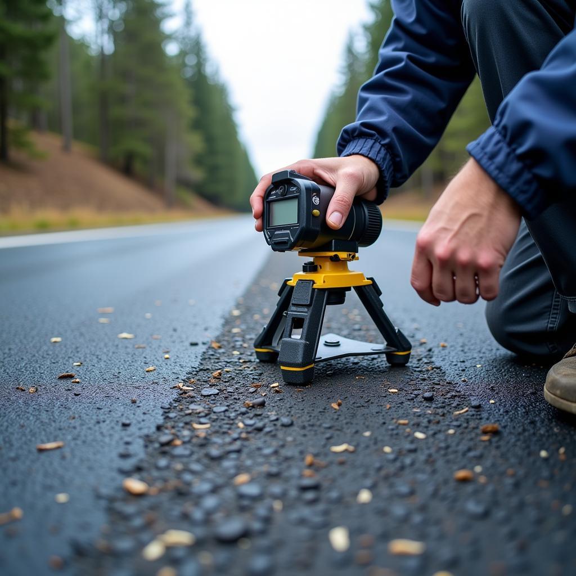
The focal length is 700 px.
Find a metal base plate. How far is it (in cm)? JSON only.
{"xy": [346, 348], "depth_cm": 96.6}
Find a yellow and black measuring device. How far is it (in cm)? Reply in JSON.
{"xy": [319, 279], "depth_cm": 89.1}
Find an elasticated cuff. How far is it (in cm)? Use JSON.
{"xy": [508, 171], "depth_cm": 66.0}
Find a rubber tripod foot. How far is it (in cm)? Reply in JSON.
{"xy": [297, 376], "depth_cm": 86.6}
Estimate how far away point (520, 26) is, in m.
0.837
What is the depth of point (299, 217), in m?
0.847
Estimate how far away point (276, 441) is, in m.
0.725
